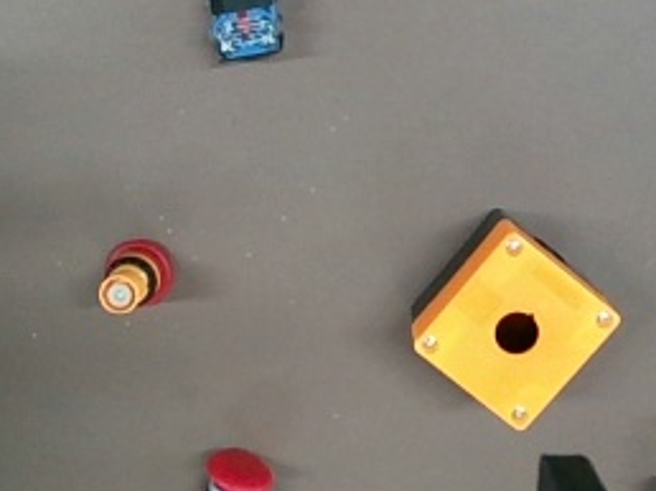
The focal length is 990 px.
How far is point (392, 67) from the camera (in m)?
0.532
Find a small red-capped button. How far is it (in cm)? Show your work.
Position in the image: (240, 471)
Opposite edges: (209, 459), (271, 489)
Apparent size = √((271 - 209)² + (489 - 459)²) = 69 px
Actual size ≈ 3.8 cm
Depth = focal length · actual size / apparent size = 990 · 3.8 / 69 = 54.5 cm
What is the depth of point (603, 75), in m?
0.528
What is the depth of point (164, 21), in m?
0.534
